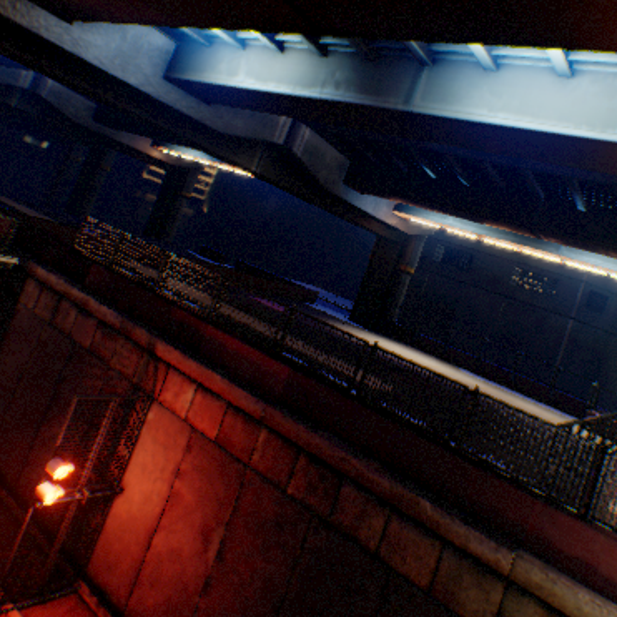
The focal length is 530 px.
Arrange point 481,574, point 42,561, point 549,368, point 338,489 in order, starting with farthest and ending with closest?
point 549,368, point 42,561, point 338,489, point 481,574

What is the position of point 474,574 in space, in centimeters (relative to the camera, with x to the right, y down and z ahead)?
(295, 451, 968)

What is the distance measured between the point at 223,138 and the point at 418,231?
16.1 meters

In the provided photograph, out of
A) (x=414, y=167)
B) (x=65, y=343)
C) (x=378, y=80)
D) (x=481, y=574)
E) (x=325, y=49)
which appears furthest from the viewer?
(x=414, y=167)

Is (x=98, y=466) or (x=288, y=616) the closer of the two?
(x=288, y=616)

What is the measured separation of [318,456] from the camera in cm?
1201

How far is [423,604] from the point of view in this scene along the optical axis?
10.2 meters

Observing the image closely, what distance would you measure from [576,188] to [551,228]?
277cm

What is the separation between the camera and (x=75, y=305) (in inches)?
727

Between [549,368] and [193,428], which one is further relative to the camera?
[549,368]

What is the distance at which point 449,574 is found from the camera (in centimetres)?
996

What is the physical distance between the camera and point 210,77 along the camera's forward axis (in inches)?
678

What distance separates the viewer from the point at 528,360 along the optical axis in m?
40.6

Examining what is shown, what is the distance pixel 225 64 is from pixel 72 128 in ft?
106

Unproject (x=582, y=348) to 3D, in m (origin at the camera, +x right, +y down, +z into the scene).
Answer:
(21.43, 3.10, 39.61)

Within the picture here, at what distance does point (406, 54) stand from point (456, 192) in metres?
11.7

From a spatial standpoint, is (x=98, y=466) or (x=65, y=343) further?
(x=65, y=343)

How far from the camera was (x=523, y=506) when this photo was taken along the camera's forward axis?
9.47m

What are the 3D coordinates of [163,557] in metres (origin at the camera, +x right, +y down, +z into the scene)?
(-3.22, 5.69, 14.40)

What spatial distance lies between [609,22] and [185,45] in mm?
15975

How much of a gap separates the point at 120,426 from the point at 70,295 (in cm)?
491

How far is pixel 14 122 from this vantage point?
75.5 metres

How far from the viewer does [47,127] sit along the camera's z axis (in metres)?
57.3
